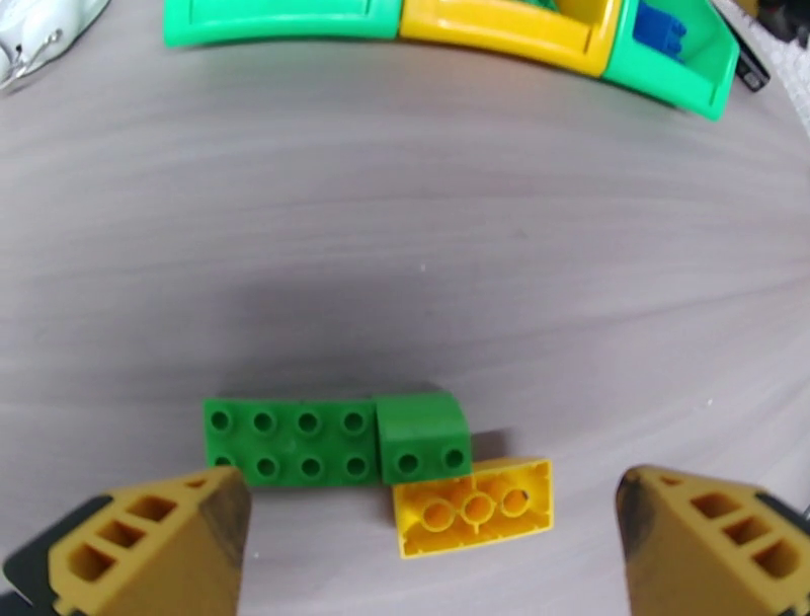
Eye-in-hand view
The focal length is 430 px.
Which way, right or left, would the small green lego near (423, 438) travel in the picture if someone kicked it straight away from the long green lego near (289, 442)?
Right.
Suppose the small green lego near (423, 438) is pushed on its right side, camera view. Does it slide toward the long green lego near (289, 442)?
Yes.
